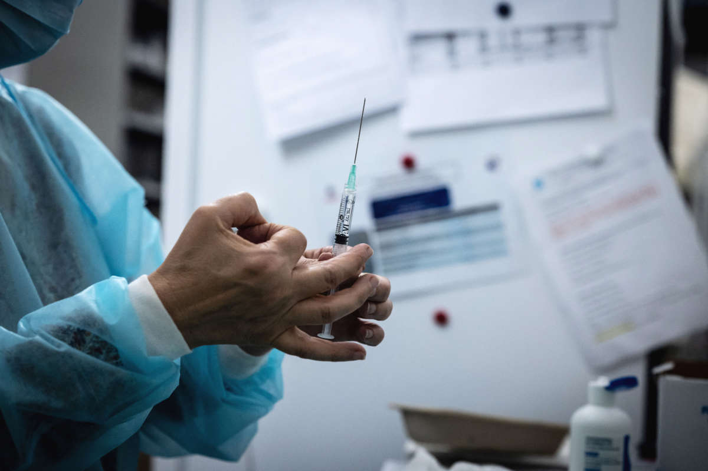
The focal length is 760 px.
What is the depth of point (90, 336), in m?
0.504
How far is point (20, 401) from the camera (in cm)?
48.0
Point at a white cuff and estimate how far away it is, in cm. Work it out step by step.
Location: (156, 322)
Edges: (134, 280), (176, 358)
Span in the image = sqrt((176 - 134)**2 + (358 - 280)**2) = 89 px
Real span ~ 5.9 cm
Depth = focal length * real span / span in the image = 760 * 5.9 / 89 = 50.4 cm
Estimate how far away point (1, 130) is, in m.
0.636
